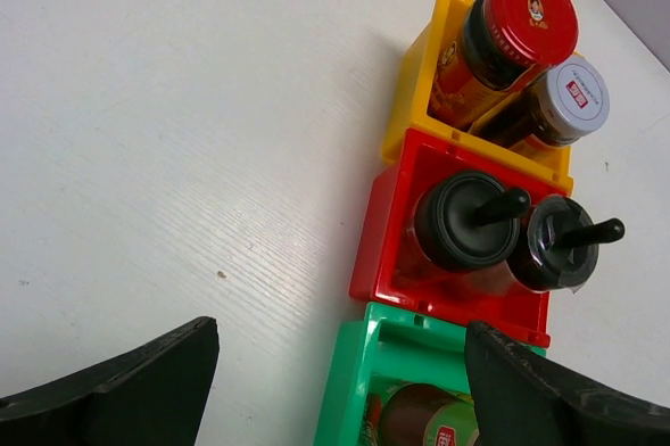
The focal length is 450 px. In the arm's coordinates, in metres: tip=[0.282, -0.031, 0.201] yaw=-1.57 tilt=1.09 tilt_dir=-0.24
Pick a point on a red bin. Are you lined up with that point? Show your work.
Red bin: pixel (381, 256)
Where the gripper would land, going straight down: (244, 337)
Error right in the image ~ 0.070 m
Error up in the image ~ 0.050 m
Image right, in the arm's axes = (cos(yaw), sin(yaw)) = (cos(-1.57), sin(-1.57)) = (0.001, -1.000)
Image up, in the arm's axes = (-sin(yaw), cos(yaw)) = (1.000, 0.001)
Move = error right * image right + error up * image up = 0.070 * (0.001, -1.000) + 0.050 * (1.000, 0.001) = (0.050, -0.070) m
Target = tip + move = (0.282, -0.031) + (0.050, -0.070) = (0.332, -0.101) m
Distance to move = sqrt(0.050**2 + (-0.070)**2) = 0.086 m
Lined up (within 0.02 m)? 0.086 >= 0.02, so no
